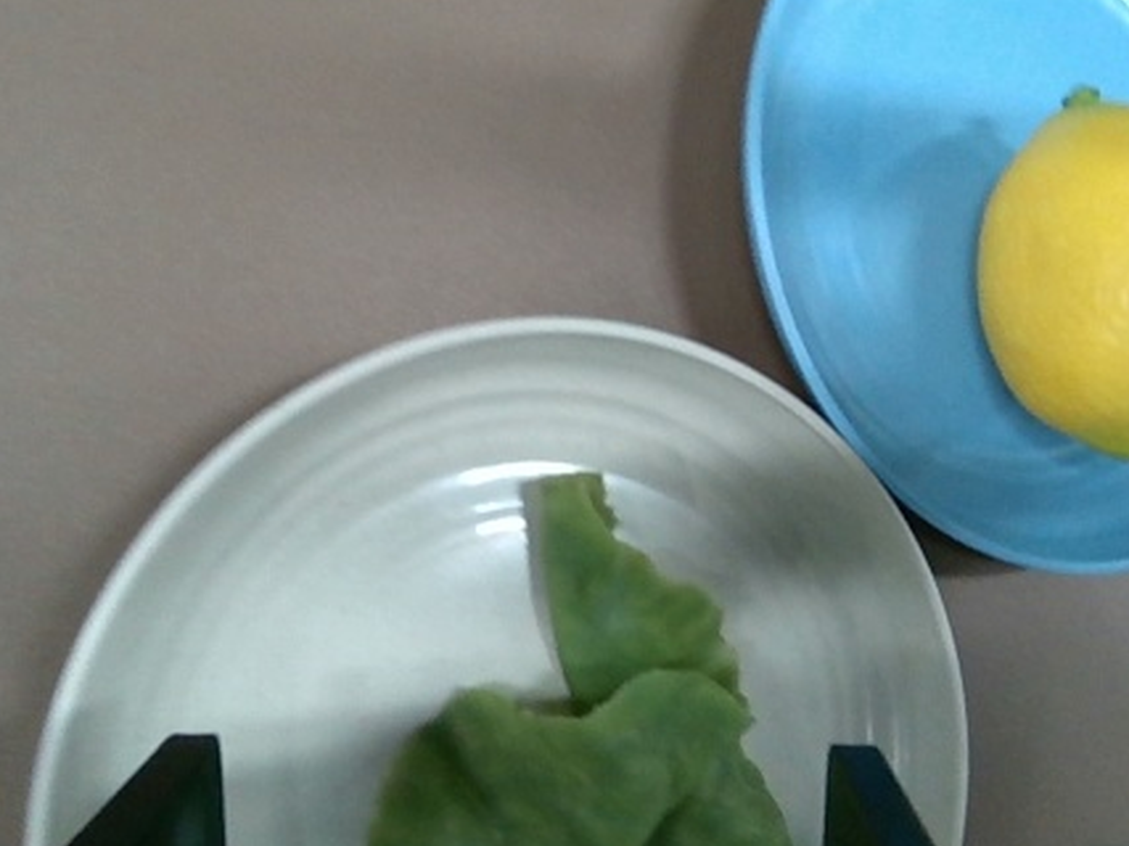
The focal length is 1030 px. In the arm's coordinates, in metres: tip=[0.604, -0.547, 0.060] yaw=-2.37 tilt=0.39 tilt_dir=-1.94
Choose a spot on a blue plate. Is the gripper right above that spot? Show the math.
Blue plate: at (900, 157)
Spot straight below the gripper: (450, 718)
Gap right in the picture ~ 0.120 m
Gap up in the picture ~ 0.133 m
Picture right, in the arm's axes = (cos(yaw), sin(yaw)) = (cos(-2.37), sin(-2.37)) = (-0.717, -0.697)
Picture up, in the arm's axes = (-sin(yaw), cos(yaw)) = (0.697, -0.717)
Move = gap right * picture right + gap up * picture up = 0.120 * (-0.717, -0.697) + 0.133 * (0.697, -0.717) = (0.007, -0.179) m
New position = tip + move = (0.604, -0.547) + (0.007, -0.179) = (0.611, -0.726) m
Distance to move = sqrt(0.007**2 + (-0.179)**2) = 0.179 m
Lined up (within 0.02 m)? 0.179 >= 0.02, so no
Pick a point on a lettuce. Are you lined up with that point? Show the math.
Lettuce: at (583, 828)
Spot straight below the gripper: (450, 718)
Gap right in the picture ~ 0.025 m
Gap up in the picture ~ -0.022 m
Picture right, in the arm's axes = (cos(yaw), sin(yaw)) = (cos(-2.37), sin(-2.37)) = (-0.717, -0.697)
Picture up, in the arm's axes = (-sin(yaw), cos(yaw)) = (0.697, -0.717)
Move = gap right * picture right + gap up * picture up = 0.025 * (-0.717, -0.697) + (-0.022) * (0.697, -0.717) = (-0.033, -0.002) m
New position = tip + move = (0.604, -0.547) + (-0.033, -0.002) = (0.571, -0.549) m
Distance to move = sqrt((-0.033)**2 + (-0.002)**2) = 0.033 m
Lined up (within 0.02 m)? 0.033 >= 0.02, so no
